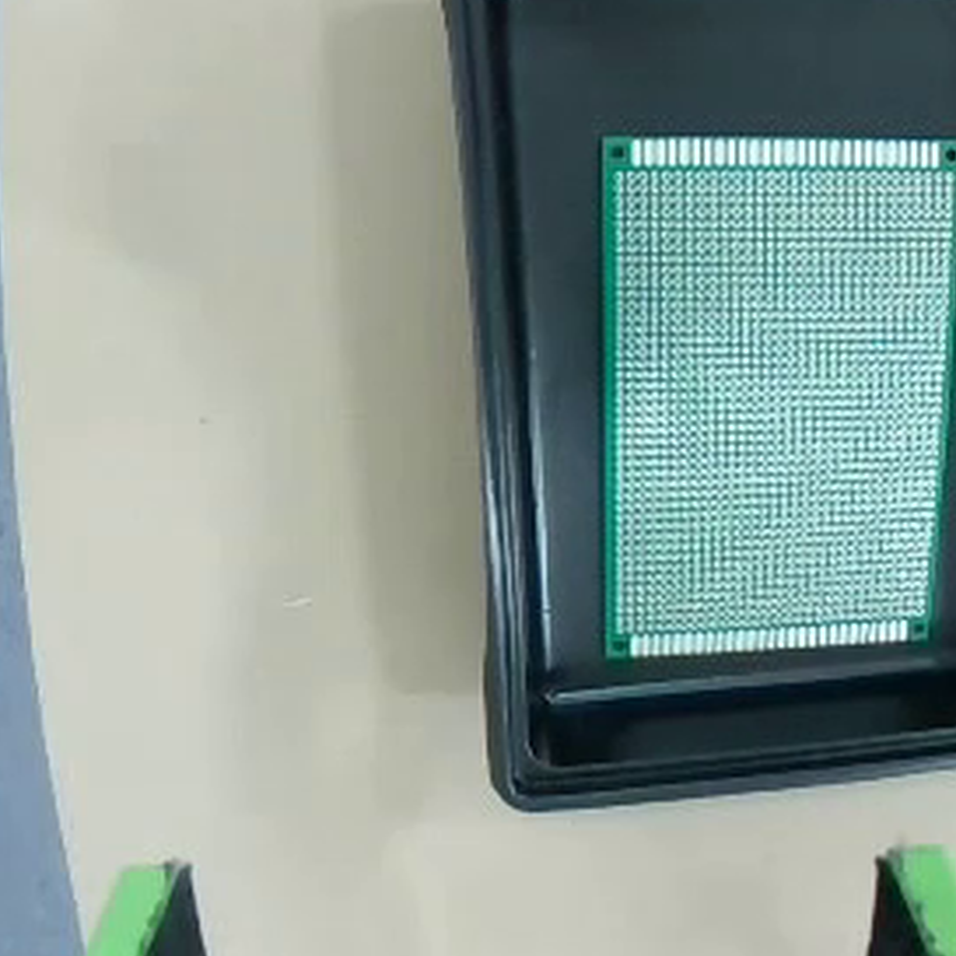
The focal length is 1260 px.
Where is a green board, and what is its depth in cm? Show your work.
Position in the image: (782, 271)
Edge pixels: (607, 397), (947, 397)
Size in pixels = 947 − 607 = 340 px
Actual size ≈ 7.8 cm
Distance from the camera = focal length × actual size ÷ size in pixels = 1260 × 7.8 ÷ 340 = 28.9 cm
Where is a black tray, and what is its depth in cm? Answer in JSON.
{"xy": [611, 8], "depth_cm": 24.3}
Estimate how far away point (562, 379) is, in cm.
26.9
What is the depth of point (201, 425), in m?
0.270
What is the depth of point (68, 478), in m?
0.272
